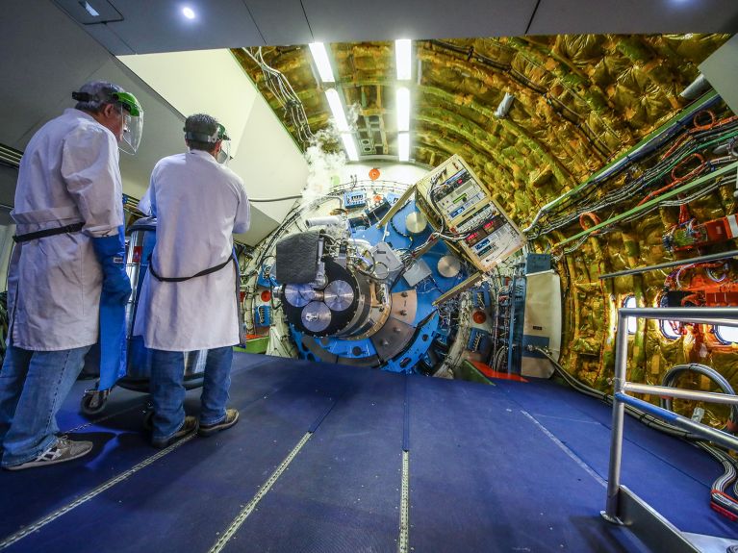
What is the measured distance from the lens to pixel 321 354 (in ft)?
15.4

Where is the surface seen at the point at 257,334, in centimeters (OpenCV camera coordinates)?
(-215, 111, 520)

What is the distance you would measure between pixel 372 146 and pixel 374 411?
6.51 m

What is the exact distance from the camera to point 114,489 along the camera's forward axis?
4.58ft

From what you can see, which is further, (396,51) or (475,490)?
(396,51)

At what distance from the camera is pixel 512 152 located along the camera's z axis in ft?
18.3

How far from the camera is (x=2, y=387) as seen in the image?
1519mm

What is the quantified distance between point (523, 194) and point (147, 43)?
21.3ft

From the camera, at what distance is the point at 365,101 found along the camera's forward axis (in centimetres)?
596

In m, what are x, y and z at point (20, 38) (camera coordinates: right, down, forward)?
(-2.83, -1.93, 2.19)

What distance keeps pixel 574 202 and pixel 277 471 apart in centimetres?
578

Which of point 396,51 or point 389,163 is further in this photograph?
point 389,163

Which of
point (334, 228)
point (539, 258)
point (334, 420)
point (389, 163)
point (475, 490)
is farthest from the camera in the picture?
point (389, 163)

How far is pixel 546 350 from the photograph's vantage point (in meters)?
5.34

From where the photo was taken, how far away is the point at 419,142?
7.19 m

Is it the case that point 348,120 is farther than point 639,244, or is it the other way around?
point 348,120

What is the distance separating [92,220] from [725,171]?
16.7 ft

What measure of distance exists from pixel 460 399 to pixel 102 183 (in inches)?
147

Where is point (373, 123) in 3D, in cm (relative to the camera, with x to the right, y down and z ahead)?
(11, -363, 641)

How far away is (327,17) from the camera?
2.10 meters

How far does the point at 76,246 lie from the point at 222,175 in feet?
3.00

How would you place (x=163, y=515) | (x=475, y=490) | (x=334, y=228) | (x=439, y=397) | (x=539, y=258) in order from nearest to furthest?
(x=163, y=515) → (x=475, y=490) → (x=439, y=397) → (x=334, y=228) → (x=539, y=258)

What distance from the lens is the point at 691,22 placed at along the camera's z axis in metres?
1.92
